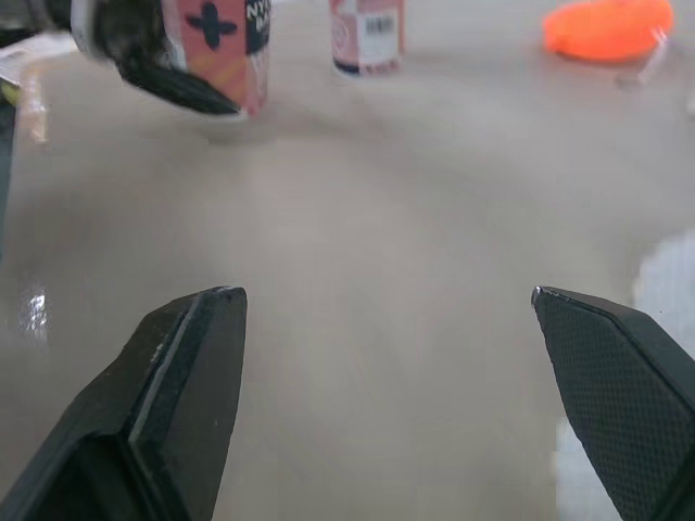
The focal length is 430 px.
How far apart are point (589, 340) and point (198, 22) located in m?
0.303

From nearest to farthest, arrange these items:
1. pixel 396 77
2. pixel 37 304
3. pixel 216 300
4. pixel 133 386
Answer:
pixel 133 386, pixel 216 300, pixel 37 304, pixel 396 77

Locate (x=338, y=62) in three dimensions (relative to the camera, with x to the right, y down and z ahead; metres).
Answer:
(-0.011, -0.194, 0.413)

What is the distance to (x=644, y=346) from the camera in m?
0.067

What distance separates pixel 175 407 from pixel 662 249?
23.9 cm

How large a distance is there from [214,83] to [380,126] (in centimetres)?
12.7

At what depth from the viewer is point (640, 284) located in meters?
0.197

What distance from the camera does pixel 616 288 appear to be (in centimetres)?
19.5

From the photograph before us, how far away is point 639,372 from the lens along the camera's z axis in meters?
0.065

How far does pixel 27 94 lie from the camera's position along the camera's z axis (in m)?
0.464

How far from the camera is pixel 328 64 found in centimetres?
43.4

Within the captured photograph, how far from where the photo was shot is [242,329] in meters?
0.096

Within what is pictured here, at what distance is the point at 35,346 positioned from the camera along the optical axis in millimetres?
217

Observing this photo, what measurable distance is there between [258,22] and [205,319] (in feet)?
0.933

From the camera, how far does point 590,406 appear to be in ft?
0.259

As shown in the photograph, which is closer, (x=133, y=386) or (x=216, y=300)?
(x=133, y=386)

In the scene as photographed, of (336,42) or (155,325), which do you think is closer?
(155,325)

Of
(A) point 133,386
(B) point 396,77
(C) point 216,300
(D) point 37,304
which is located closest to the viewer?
(A) point 133,386

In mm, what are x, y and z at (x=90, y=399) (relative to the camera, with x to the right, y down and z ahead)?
(-36, 19, 59)

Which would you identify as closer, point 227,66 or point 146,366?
point 146,366

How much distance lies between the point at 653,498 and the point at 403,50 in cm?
42.5

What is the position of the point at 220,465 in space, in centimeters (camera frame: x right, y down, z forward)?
(-2.3, 3.6, 7.5)

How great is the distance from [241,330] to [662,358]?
0.079 m
